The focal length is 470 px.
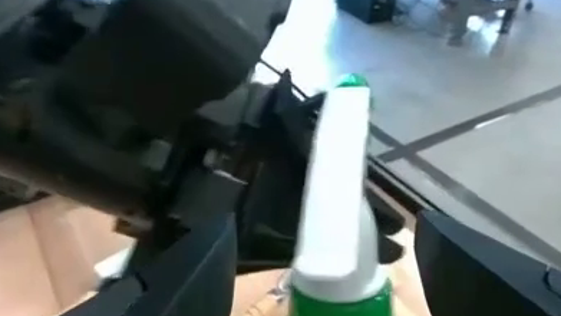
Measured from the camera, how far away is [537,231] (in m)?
1.815

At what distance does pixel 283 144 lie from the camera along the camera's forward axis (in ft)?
0.586

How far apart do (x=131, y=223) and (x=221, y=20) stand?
0.086 m

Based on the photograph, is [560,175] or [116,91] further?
[560,175]

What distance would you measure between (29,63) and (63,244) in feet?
1.191

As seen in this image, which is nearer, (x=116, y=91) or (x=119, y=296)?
(x=119, y=296)

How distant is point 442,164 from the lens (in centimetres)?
214.3

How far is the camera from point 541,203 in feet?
6.418

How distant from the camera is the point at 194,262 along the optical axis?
0.079m

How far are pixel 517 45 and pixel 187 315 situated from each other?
12.745ft

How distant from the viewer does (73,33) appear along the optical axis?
146 millimetres

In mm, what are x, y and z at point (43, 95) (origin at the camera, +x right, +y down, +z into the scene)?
(-69, -18, 137)

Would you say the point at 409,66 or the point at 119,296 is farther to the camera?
the point at 409,66

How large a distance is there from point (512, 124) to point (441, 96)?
1.370 ft

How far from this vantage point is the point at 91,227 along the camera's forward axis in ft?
1.559

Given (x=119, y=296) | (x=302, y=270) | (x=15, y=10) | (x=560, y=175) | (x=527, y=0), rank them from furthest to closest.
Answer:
(x=527, y=0) > (x=560, y=175) > (x=15, y=10) > (x=302, y=270) > (x=119, y=296)

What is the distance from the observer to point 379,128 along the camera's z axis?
2.365 metres

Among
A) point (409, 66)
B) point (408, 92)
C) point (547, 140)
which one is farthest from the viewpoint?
point (409, 66)

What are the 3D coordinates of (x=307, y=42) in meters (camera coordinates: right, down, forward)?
(0.192, -0.802, 3.232)

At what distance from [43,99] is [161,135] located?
0.035 m

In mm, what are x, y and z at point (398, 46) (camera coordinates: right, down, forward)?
(827, -780, 3243)

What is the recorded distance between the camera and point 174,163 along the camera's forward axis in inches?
5.97

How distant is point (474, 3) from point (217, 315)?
3.678m
